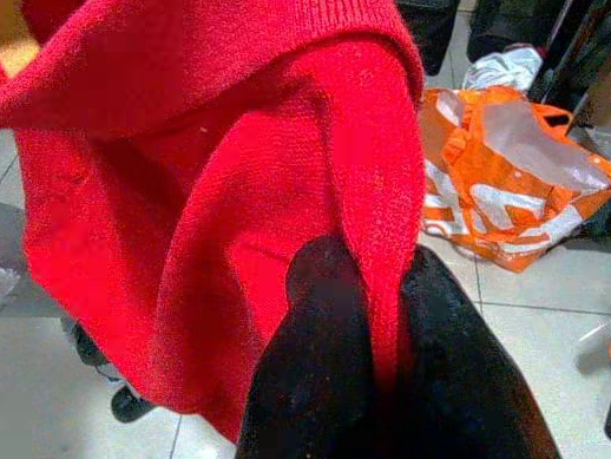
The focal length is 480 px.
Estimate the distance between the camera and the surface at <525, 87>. approximately 100.3 centimetres
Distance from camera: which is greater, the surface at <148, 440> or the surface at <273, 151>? the surface at <148, 440>
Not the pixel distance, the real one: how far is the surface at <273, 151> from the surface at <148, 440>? approximately 82.4 centimetres
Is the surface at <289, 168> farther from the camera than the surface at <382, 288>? yes
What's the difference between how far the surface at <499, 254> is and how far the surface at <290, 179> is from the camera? approximately 79.4 centimetres
